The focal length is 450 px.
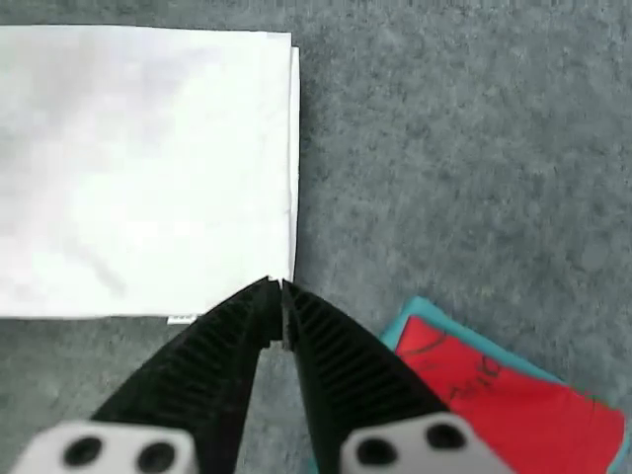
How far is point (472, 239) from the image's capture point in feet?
0.909

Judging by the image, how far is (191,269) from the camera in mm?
243

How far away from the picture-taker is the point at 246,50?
0.796ft

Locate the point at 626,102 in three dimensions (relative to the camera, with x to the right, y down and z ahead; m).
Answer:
(0.202, -0.083, 0.287)

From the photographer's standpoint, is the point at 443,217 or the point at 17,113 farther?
the point at 443,217

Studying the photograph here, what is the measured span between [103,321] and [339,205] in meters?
0.147

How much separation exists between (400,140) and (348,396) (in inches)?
7.94

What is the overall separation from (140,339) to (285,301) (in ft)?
0.522

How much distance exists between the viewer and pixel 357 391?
8.9cm

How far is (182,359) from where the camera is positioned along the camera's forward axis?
9.8 cm

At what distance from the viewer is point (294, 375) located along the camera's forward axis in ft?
0.866

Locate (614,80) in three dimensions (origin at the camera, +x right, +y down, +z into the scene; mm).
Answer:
(193, -96, 284)

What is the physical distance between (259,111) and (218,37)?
0.044 metres

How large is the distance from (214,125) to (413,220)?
0.417 ft

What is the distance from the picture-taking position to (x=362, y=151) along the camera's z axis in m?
0.262

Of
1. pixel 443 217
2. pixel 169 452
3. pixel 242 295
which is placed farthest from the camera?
pixel 443 217

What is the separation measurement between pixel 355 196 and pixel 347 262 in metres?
0.039

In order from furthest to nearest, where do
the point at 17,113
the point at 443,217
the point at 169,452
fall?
the point at 443,217 → the point at 17,113 → the point at 169,452

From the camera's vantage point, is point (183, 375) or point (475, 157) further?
point (475, 157)

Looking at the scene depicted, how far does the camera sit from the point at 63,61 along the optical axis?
0.232 metres

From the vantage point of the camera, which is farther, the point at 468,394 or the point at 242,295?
the point at 468,394

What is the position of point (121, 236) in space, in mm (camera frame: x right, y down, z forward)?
(-100, 3, 238)

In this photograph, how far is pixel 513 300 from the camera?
28.5 cm
